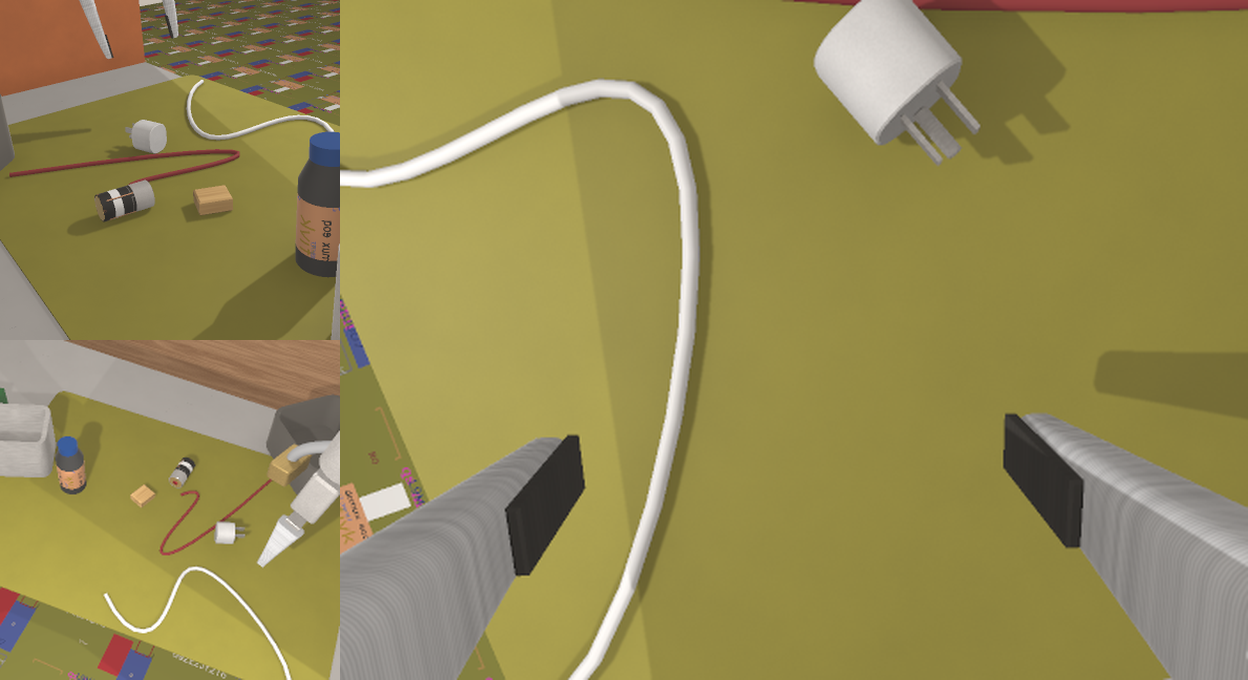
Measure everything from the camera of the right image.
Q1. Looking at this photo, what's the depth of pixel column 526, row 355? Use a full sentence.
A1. The estimated depth of pixel column 526, row 355 from the camera is 233 millimeters.

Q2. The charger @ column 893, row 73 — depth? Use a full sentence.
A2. The photo places the charger @ column 893, row 73 at a depth of 172 millimeters.

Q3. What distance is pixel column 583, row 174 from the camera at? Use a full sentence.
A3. In this image, the depth of pixel column 583, row 174 is roughly 223 millimeters.

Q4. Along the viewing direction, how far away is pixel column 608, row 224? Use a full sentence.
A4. Seen from the camera, pixel column 608, row 224 lies at a depth of 223 millimeters.

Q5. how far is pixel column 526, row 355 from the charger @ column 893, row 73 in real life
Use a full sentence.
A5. The estimated distance from pixel column 526, row 355 to the charger @ column 893, row 73 is 152 millimeters.

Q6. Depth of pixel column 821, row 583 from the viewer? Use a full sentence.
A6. The z-distance from the camera to pixel column 821, row 583 is 224 millimeters.

